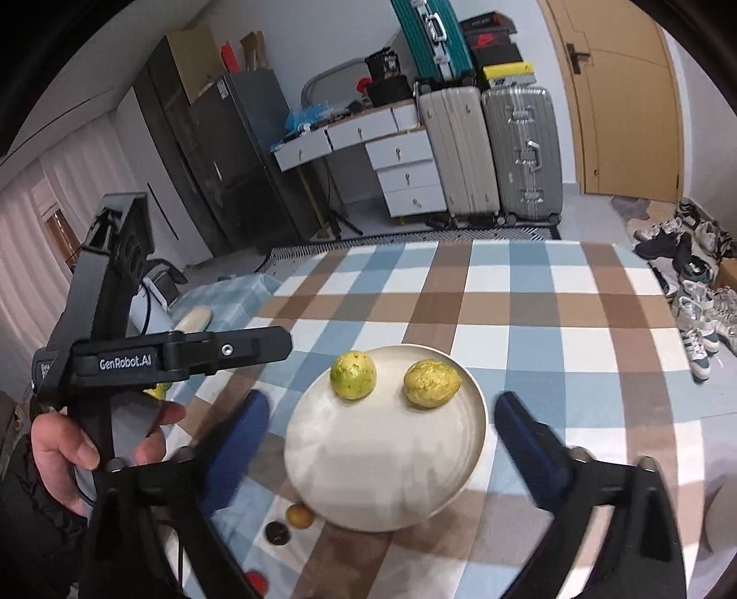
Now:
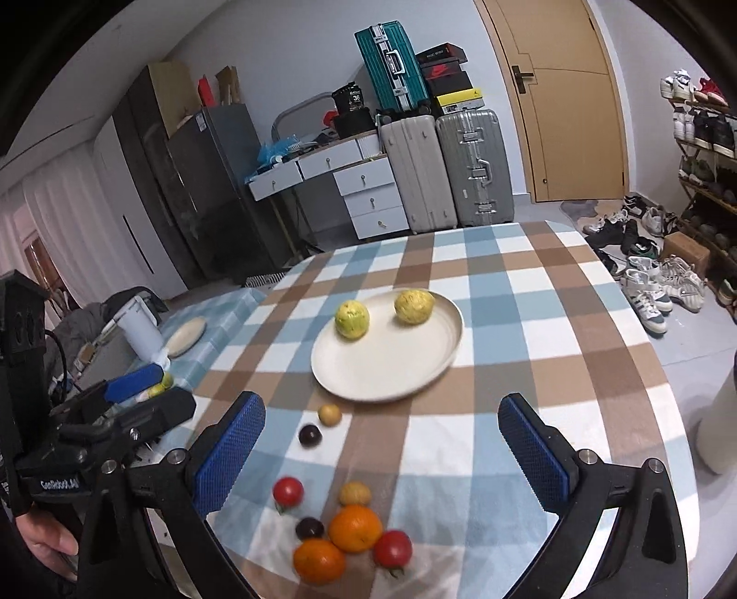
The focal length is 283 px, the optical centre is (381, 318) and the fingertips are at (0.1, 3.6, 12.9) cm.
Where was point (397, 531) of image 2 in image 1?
out of view
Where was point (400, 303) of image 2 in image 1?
[411, 383]
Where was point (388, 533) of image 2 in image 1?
out of view
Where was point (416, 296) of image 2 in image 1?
[432, 373]
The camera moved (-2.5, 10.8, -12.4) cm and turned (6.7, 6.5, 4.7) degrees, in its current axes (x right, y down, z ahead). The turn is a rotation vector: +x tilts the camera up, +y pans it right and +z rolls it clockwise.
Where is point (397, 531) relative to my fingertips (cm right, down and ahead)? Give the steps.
Same point in image 1: out of view, so can't triangulate
Estimated depth ≈ 18.3 cm
Right of the camera ≈ 1.3 cm
Down from the camera ≈ 17.5 cm
From the fingertips = (right, down, depth) − fingertips = (1.3, 17.5, 18.3) − (0.1, 3.6, 12.9) = (1.2, 13.9, 5.4) cm
Between the fingers? no
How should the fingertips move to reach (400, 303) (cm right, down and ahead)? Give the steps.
Same point in image 1: (411, 383)
Lens distortion: small
With the camera's turn undone = (411, 383) rotated by (-6.7, -6.5, -4.7) degrees = (386, 417)
Parallax in y = 417 − 303 = 114 px
Pixels from centre = 417 − 318 = 99 px
Depth = (focal length × move down − pixels from centre × move ahead) ÷ parallax = (283 × 10.8 − 99 × (-12.4)) ÷ 114 = (3056.4 − (-1227.6)) ÷ 114 = 4284 ÷ 114 = 37.6 cm
Right of the camera = (x − centre x) × depth ÷ focal length = (400 − 381) × 37.6 ÷ 283 = 2.5 cm
Down from the camera = (y − centre y) × depth ÷ focal length = (303 − 318) × 37.6 ÷ 283 = -2.0 cm
From the fingertips = (right, down, depth) − fingertips = (2.5, -2.0, 37.6) − (0.1, 3.6, 12.9) = (2.4, -5.6, 24.7) cm
Between the fingers? no
